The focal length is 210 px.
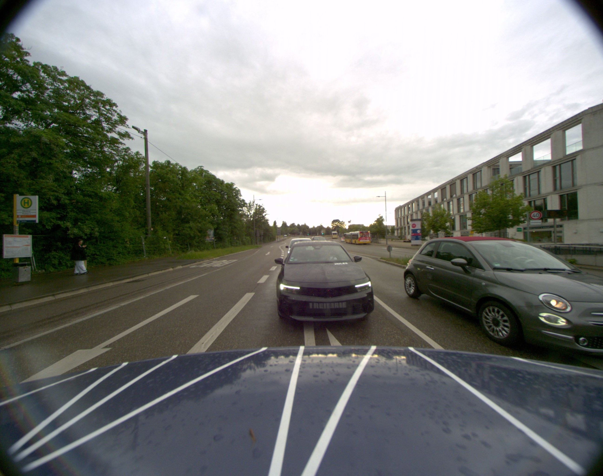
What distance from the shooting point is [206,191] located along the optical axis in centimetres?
3287

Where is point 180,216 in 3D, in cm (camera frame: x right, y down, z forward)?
(-1440, -285, 2491)

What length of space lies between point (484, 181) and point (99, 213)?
54974 millimetres

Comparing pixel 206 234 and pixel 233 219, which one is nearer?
pixel 206 234

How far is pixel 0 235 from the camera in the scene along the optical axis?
387 inches

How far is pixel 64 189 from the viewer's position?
1140 cm

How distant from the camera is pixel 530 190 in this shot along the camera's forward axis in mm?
31111

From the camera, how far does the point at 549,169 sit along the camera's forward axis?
28.0 meters

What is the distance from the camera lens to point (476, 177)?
141ft

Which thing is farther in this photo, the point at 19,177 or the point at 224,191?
the point at 224,191

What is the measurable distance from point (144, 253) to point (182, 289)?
13.0 metres

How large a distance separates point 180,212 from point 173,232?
5261 millimetres

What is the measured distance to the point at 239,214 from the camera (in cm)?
4444

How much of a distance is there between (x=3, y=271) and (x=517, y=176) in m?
53.3

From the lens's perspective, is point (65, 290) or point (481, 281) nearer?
point (481, 281)

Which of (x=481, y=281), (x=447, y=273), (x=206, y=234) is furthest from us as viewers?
(x=206, y=234)

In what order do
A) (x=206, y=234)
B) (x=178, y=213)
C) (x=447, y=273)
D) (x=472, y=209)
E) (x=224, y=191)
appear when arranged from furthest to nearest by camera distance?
1. (x=224, y=191)
2. (x=206, y=234)
3. (x=178, y=213)
4. (x=472, y=209)
5. (x=447, y=273)

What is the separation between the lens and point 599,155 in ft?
75.7

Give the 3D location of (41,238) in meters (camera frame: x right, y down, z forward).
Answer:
(-13.59, -0.10, 10.99)

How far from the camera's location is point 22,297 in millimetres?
6681

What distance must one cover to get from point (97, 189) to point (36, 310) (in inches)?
363

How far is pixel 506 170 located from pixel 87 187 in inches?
2053

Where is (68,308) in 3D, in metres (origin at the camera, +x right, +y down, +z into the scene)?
(-6.59, 1.92, 5.96)
